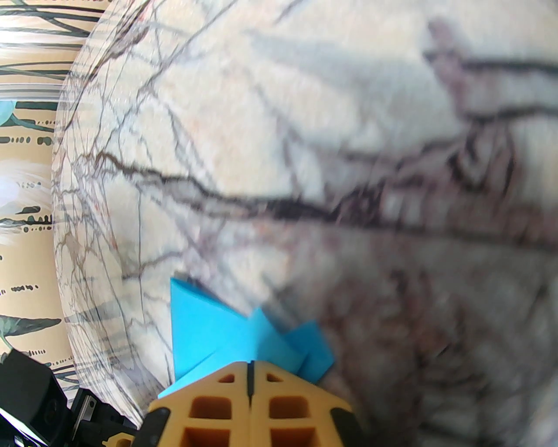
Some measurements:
The surface at (277, 56) to the surface at (230, 431), how far? Answer in a sentence.
The 3D distance between the surface at (277, 56) and the surface at (230, 431) comes to 10.3 centimeters.
Between the surface at (230, 431) and the surface at (236, 107), which is nearer the lens? Answer in a sentence.
Out of the surface at (236, 107) and the surface at (230, 431), closest to the camera is the surface at (230, 431).
how far the surface at (236, 107) from the surface at (178, 245)
Answer in a sentence.
The direct distance between the surface at (236, 107) and the surface at (178, 245) works out to 6.4 centimeters.
the depth at the surface at (264, 155)? Answer in a sentence.
The z-distance from the camera to the surface at (264, 155) is 8.7 centimeters.
For the surface at (375, 108) and the surface at (178, 245), whose distance to the camera is larger? Answer in a sentence.
Comparing how far the surface at (375, 108) and the surface at (178, 245) are from the camera, the farther is the surface at (178, 245).
the depth at the surface at (277, 56)? Answer in a sentence.
The surface at (277, 56) is at a depth of 7.9 centimeters.
I want to know how far the surface at (375, 108) is from the surface at (170, 123). Answer in a sentence.
In the real scene, the surface at (375, 108) and the surface at (170, 123) are separated by 9.4 centimeters, point to point.
How far is the surface at (170, 123) from me, looking through this camera? Answer in a sentence.
In this image, the depth of the surface at (170, 123) is roughly 12.5 centimeters.
